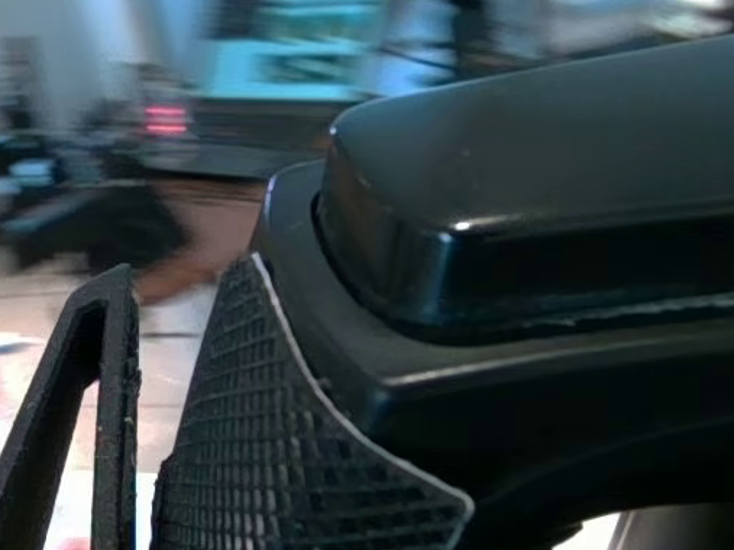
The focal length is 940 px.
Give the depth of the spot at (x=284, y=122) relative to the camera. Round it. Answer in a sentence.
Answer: In this image, the depth of the spot at (x=284, y=122) is roughly 5 feet.
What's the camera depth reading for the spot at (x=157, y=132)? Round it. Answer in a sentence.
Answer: The estimated depth of the spot at (x=157, y=132) from the camera is 3 feet.
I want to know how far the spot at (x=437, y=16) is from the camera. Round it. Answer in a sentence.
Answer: The camera sees the spot at (x=437, y=16) at a depth of 5 feet.
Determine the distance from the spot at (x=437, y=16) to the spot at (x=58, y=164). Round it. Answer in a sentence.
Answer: As the crow flies, the spot at (x=437, y=16) to the spot at (x=58, y=164) is 2 feet.
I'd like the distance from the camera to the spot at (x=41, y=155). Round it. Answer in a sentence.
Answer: The depth at the spot at (x=41, y=155) is 4 feet.
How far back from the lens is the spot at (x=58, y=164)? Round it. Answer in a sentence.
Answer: From the lens, the spot at (x=58, y=164) is about 4 feet away.
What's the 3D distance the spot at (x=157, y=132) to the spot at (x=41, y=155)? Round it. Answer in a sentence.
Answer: From the spot at (x=157, y=132) to the spot at (x=41, y=155) it is 1 foot.
